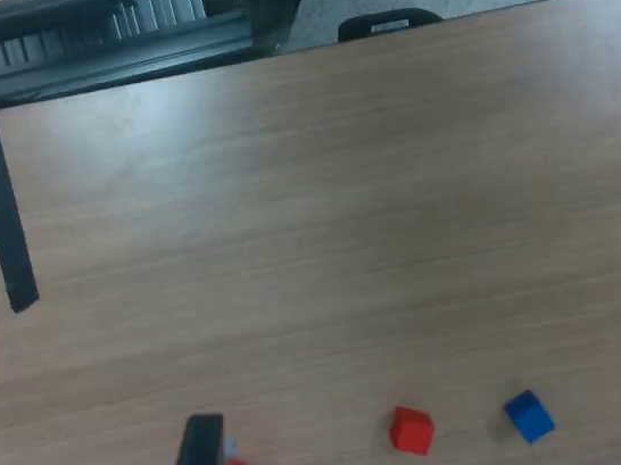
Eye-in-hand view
- Jaw opening for the blue cube seen at (526, 410) in inches? Digits only.
= 1.0
- Need depth of the red cube seen at (412, 428) from the camera. [inches] Digits only.
= 21.3
